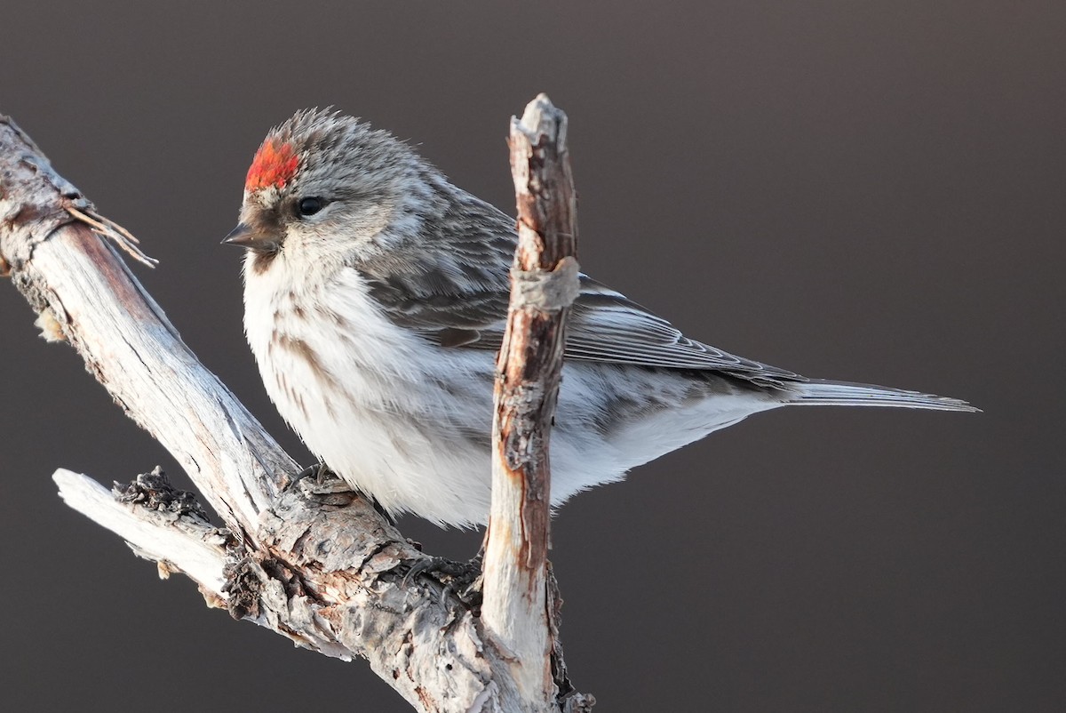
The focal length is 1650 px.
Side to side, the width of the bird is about 51mm.
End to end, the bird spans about 122mm.
